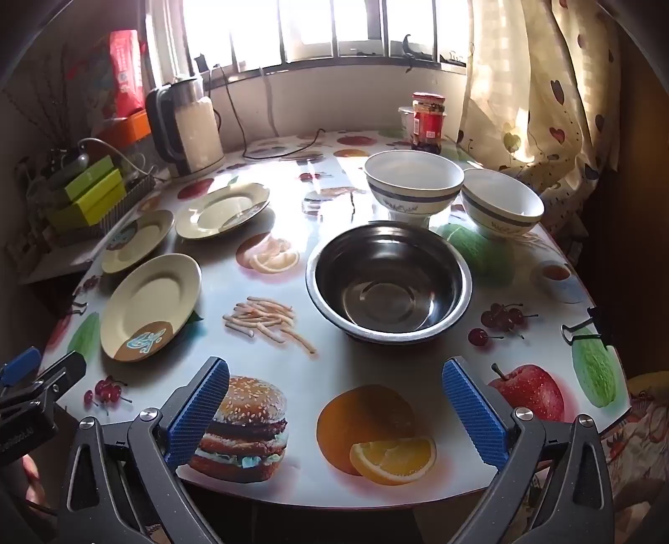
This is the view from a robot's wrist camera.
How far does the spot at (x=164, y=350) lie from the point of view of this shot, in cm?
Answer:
19.6 cm.
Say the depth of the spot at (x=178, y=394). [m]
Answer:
0.074 m.
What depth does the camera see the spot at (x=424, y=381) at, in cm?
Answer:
16.6 cm.
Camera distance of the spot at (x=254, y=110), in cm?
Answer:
57.9 cm.
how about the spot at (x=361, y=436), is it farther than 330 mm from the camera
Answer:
Nope.
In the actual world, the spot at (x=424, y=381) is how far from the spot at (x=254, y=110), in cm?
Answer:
75.3 cm.
